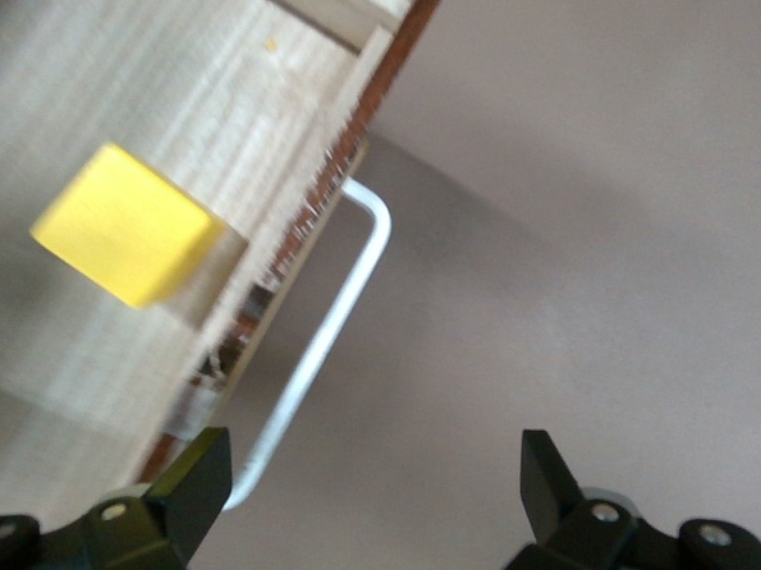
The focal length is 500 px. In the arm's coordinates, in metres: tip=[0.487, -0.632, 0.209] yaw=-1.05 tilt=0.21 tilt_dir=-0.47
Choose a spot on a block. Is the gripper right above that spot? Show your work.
Block: at (128, 225)
Where the gripper would land: (345, 358)
Offset right in the image ≈ -0.093 m
Offset up in the image ≈ 0.082 m
Image right, in the arm's axes = (cos(yaw), sin(yaw)) = (cos(-1.05), sin(-1.05)) = (0.498, -0.867)
Image up, in the arm's axes = (-sin(yaw), cos(yaw)) = (0.867, 0.498)
Move = offset right × image right + offset up × image up = -0.093 × (0.498, -0.867) + 0.082 × (0.867, 0.498) = (0.025, 0.121) m
New position = tip + move = (0.487, -0.632) + (0.025, 0.121) = (0.512, -0.511) m
Distance to move = √(0.025² + 0.121²) = 0.124 m
Lined up (within 0.02 m)? 0.124 ≥ 0.02, so no
